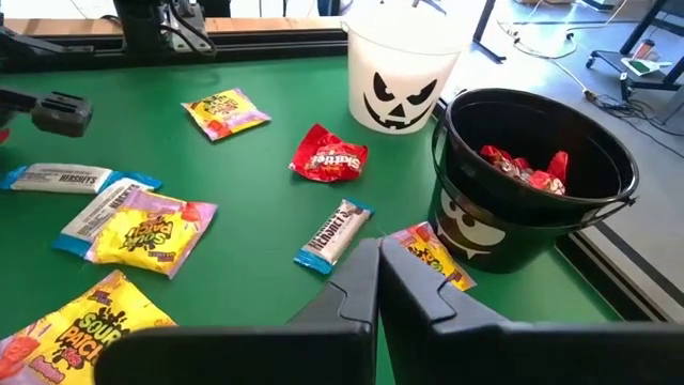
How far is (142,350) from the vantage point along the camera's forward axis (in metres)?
0.04

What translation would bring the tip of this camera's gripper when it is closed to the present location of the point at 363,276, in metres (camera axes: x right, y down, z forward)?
(-0.007, 0.000, -0.033)

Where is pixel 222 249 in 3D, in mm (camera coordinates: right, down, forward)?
(-108, 48, 299)

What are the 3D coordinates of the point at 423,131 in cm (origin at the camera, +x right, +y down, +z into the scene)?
(10.0, -8.5, 46.6)

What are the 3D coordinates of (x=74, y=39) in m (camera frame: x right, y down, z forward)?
(-0.394, -0.223, 0.495)

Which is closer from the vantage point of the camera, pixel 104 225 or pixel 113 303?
pixel 113 303

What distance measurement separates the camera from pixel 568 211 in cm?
23.6

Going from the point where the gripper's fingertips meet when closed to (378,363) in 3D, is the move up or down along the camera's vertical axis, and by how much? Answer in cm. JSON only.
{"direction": "down", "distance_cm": 10.2}

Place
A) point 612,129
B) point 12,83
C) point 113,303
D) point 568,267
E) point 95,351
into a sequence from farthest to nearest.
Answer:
1. point 612,129
2. point 12,83
3. point 568,267
4. point 113,303
5. point 95,351

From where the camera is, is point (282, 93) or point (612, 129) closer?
point (282, 93)

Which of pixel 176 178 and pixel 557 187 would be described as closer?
pixel 557 187

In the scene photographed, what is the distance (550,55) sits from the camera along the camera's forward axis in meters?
3.21

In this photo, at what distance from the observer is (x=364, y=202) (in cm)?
36.1

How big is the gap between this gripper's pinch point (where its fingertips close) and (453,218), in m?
0.20

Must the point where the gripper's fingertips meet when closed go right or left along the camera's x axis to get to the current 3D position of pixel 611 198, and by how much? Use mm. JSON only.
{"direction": "right", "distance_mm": 165}

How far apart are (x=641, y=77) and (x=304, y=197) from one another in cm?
350.0

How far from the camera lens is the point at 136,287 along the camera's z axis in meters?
0.26

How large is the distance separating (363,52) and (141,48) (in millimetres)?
324

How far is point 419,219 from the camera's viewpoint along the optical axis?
0.35 m

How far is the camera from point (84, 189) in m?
0.32

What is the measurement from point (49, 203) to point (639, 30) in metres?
4.20

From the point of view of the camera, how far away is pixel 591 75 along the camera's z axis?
9.721ft

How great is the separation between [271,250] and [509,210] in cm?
19.4

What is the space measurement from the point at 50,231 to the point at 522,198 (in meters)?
0.37

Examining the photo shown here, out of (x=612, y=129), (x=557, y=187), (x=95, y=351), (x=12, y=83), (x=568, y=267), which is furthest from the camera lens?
(x=612, y=129)

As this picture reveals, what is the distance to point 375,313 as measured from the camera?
2.58 inches

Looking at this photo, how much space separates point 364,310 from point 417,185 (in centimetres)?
33.7
